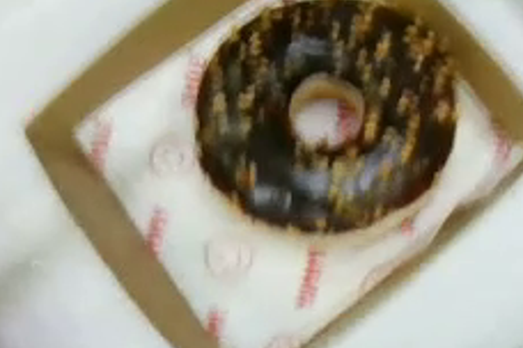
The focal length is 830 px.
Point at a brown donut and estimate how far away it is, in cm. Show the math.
Location: (370, 53)
Edge pixels: (196, 115), (457, 115)
Apparent size = 457 - 196 = 261 px
True size ≈ 8.9 cm
Distance from the camera = focal length · true size / apparent size = 830 · 8.9 / 261 = 28.3 cm
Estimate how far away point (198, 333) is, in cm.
29.4
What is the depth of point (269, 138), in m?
0.272
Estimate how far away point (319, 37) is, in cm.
28.0
